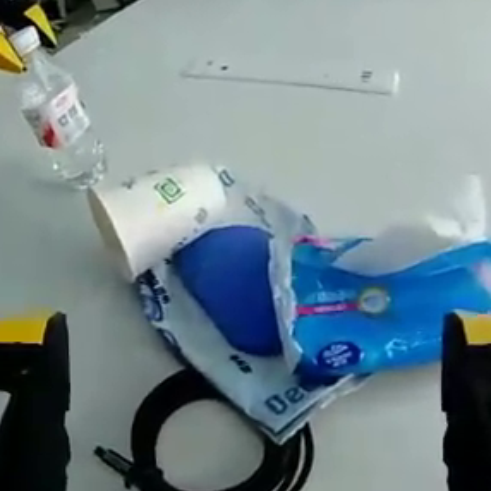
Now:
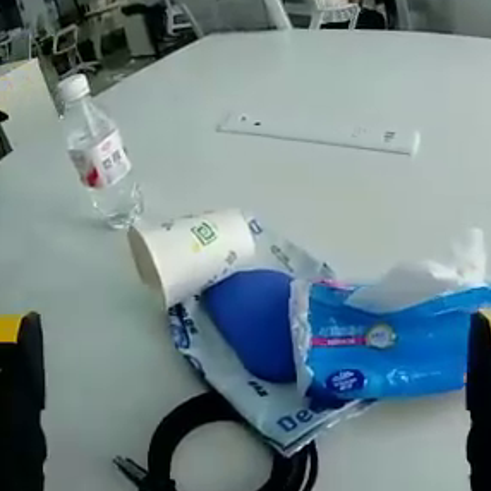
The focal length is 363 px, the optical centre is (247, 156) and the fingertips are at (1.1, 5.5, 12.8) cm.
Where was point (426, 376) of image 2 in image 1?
[427, 344]
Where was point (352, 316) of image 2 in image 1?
[341, 280]
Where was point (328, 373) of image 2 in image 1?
[319, 348]
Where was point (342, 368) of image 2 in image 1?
[333, 340]
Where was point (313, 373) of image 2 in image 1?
[301, 348]
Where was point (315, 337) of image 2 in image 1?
[300, 305]
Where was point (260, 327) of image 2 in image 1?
[238, 293]
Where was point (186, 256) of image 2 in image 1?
[151, 218]
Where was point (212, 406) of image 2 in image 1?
[191, 385]
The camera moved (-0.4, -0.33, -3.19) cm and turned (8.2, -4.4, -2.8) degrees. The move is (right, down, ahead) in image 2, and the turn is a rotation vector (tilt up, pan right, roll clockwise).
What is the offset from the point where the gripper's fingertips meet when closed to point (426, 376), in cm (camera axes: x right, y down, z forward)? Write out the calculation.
Same point in image 1: (427, 344)
Lens distortion: too large to triangulate
Depth ≈ 16.2 cm
Right of the camera ≈ 10.3 cm
Down from the camera ≈ 12.7 cm
From the fingertips = (right, down, depth) - fingertips = (10.3, 12.7, 16.2) - (1.1, 5.5, 12.8) = (9.2, 7.2, 3.4) cm
Is that point where the fingertips would close? no
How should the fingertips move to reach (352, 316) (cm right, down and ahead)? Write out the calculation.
Same point in image 1: (341, 280)
Lens distortion: too large to triangulate
Depth ≈ 19.6 cm
Right of the camera ≈ 6.3 cm
Down from the camera ≈ 9.6 cm
From the fingertips = (right, down, depth) - fingertips = (6.3, 9.6, 19.6) - (1.1, 5.5, 12.8) = (5.2, 4.1, 6.8) cm
Is that point where the fingertips would close? no
